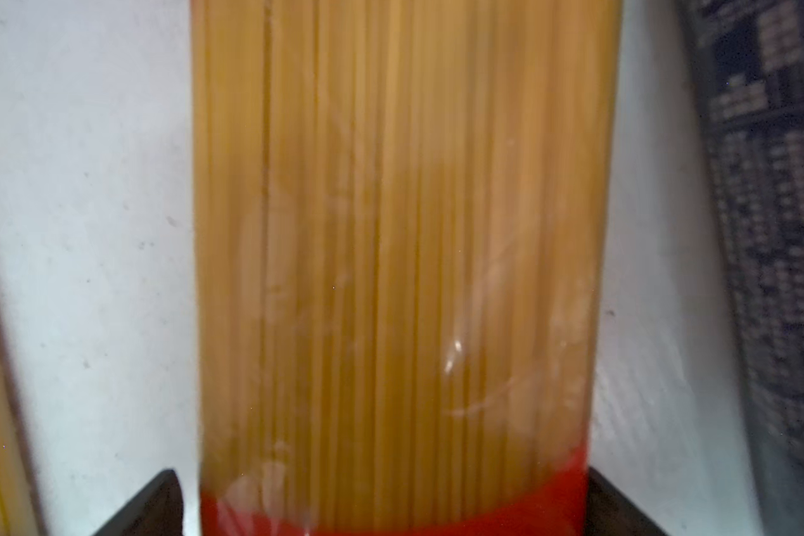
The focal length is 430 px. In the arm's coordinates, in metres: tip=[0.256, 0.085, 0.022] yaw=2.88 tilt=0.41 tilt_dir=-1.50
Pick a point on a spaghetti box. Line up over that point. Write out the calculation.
Spaghetti box: pixel (772, 199)
Where the gripper would land: (362, 491)
Offset right in the image ≈ 0.072 m
Offset up in the image ≈ 0.060 m
Image right, in the arm's axes = (cos(yaw), sin(yaw)) = (cos(2.88), sin(2.88)) = (-0.966, 0.259)
Image up, in the arm's axes = (-sin(yaw), cos(yaw)) = (-0.259, -0.966)
Move = offset right × image right + offset up × image up = 0.072 × (-0.966, 0.259) + 0.060 × (-0.259, -0.966) = (-0.085, -0.039) m
Goal = tip + move = (0.256, 0.085) + (-0.085, -0.039) = (0.171, 0.046) m
Distance to move = √((-0.085)² + (-0.039)²) = 0.094 m
Lined up to begin with (within 0.02 m)? 0.094 ≥ 0.02, so no
